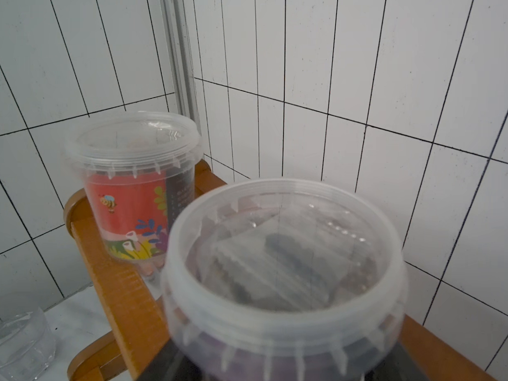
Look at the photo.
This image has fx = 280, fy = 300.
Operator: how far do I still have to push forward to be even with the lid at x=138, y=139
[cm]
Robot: Roughly 8.2 centimeters.
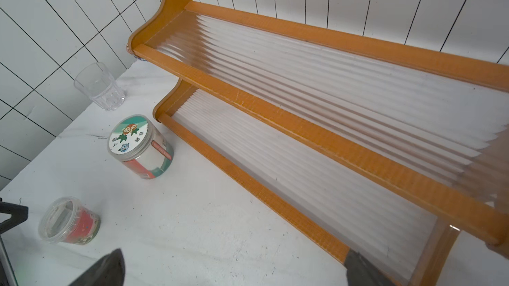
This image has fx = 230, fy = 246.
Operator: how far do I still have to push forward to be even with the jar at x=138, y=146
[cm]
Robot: Roughly 26.9 centimeters.
